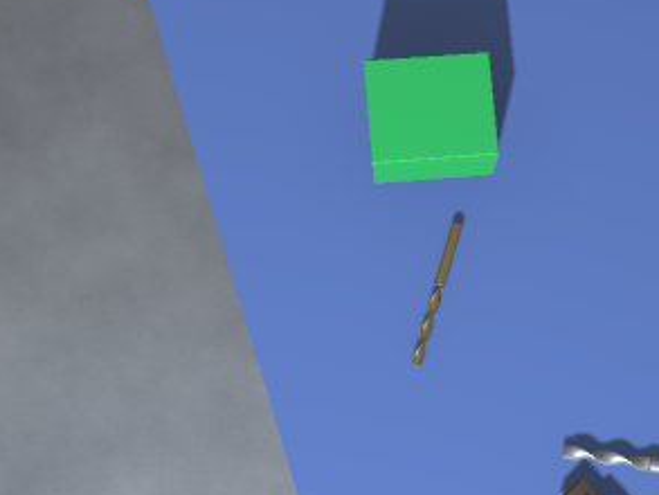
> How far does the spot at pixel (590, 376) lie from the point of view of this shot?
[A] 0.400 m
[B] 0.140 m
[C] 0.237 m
A
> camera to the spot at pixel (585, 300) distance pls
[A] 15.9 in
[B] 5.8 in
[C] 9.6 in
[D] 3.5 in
A
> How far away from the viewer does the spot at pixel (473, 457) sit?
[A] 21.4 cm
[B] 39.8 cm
B
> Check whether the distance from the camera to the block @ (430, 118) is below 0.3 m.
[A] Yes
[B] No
B
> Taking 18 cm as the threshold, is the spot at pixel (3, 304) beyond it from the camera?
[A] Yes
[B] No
A
